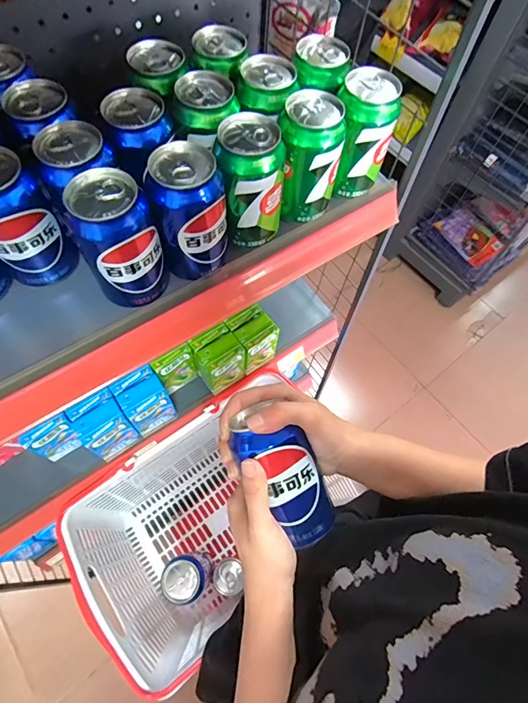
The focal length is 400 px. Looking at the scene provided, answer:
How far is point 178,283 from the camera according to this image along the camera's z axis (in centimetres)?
39.9

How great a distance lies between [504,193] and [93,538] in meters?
1.424

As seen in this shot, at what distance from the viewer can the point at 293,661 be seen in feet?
0.971

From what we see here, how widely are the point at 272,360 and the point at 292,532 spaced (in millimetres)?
428

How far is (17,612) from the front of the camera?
1131mm

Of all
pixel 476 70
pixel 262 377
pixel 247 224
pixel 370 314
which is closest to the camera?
pixel 247 224

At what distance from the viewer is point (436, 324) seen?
1698 mm

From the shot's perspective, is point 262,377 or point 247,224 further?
point 262,377

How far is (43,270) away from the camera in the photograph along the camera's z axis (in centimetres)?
37.4

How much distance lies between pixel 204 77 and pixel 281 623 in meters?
0.457

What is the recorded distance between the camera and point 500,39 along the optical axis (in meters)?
0.986

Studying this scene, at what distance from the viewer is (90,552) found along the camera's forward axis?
0.649 m

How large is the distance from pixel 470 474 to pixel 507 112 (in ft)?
3.967

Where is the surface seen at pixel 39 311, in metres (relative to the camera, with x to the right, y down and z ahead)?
(-0.239, -0.042, 0.426)

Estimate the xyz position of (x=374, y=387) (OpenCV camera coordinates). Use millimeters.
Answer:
(423, 137, 1528)

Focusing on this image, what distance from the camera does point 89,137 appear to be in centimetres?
32.7

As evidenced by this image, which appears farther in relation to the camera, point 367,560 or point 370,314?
point 370,314

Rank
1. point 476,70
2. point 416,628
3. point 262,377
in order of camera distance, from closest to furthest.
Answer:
1. point 416,628
2. point 262,377
3. point 476,70

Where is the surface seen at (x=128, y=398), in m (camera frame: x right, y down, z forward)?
(-0.195, 0.068, 0.573)

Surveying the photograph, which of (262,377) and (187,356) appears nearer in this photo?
(187,356)

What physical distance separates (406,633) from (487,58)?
1316 mm

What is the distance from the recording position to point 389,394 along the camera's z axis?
59.99 inches

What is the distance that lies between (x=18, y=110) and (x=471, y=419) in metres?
1.744
